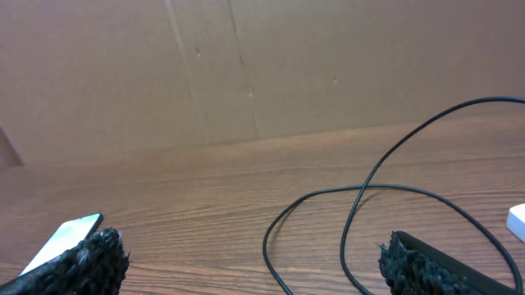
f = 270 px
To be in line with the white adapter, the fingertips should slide 27 cm to the right.
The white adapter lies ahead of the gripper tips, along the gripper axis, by 16 cm.
